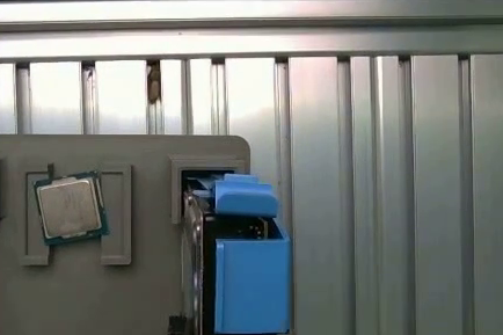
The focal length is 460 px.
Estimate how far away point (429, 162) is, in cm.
29.3
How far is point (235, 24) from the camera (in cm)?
28.6
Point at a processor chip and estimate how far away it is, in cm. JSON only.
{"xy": [71, 202], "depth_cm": 26.1}
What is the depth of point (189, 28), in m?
0.285
